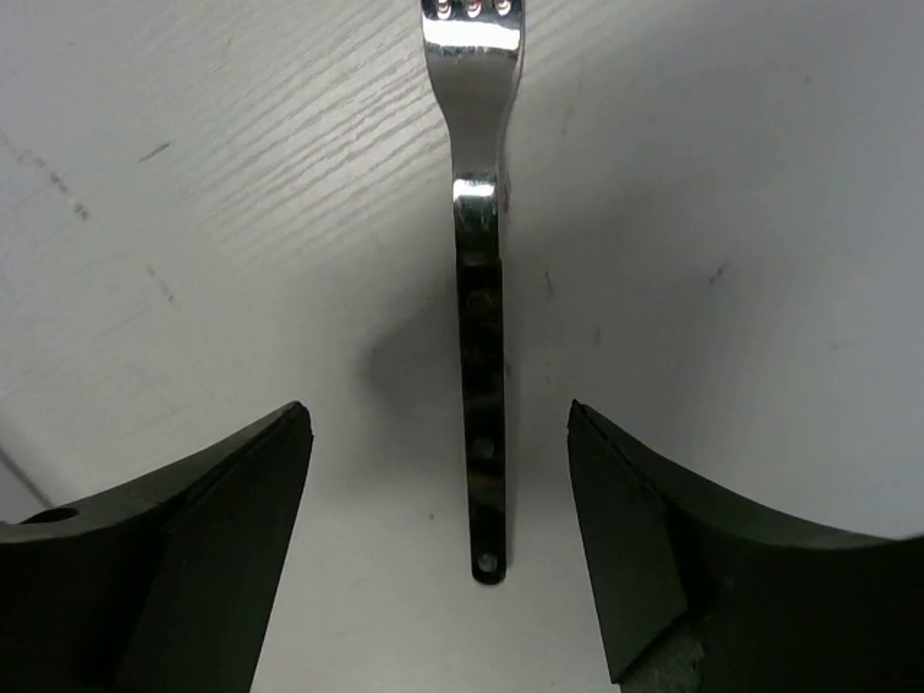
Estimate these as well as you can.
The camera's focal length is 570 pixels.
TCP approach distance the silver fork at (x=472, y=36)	6.3 centimeters.
